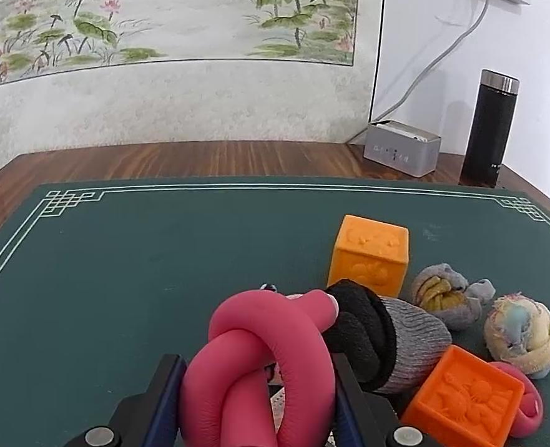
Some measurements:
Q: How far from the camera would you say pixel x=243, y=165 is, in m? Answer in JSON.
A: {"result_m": 0.556}
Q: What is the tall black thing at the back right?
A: It looks like a black bottle or flask with a silver band near the top.
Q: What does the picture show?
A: A gripper is at a knotted pink tube above a dark green surface, with orange blocks and bundled fabric items nearby.
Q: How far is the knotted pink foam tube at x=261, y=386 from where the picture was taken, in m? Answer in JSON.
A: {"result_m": 0.102}
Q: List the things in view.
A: In view are a knotted pink tube, two orange blocks, bundled fabric items, a pink ring-like item, a grey box, a black flask, a cable, a floral picture and a gripper.
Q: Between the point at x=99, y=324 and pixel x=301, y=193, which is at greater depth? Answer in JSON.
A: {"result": "pixel x=301, y=193"}
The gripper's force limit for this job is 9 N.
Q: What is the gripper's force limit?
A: The gripper's force limit is 9 N.
